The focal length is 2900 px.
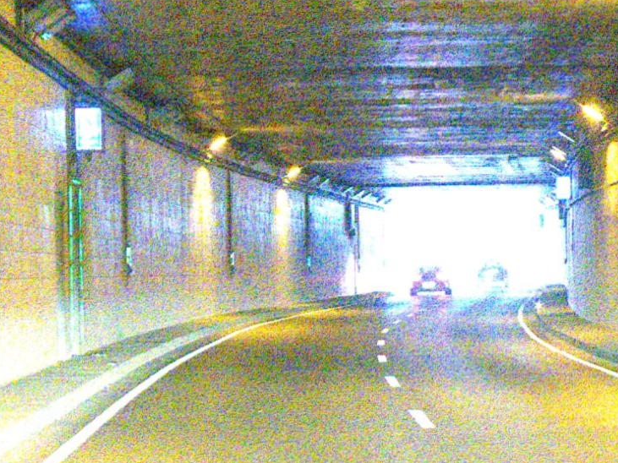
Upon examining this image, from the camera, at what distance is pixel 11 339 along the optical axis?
28.8m

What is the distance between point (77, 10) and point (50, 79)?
2.81 ft

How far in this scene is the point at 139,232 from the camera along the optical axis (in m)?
47.2

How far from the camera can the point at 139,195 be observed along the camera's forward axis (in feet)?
155

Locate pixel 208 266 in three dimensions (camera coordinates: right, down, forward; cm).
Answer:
(-221, 77, 6325)

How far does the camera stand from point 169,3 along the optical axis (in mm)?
34741

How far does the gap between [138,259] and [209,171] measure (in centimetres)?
1652

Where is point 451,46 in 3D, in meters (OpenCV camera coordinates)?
(2.10, -2.70, 42.56)

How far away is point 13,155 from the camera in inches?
1159

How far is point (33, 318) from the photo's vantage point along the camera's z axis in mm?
31061

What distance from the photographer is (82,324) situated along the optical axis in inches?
1461

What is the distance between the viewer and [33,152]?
3152 centimetres

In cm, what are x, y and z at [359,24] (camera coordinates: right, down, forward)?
(68, -273, 3863)

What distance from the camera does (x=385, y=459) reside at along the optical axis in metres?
22.2

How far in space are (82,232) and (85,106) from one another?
1.89 meters
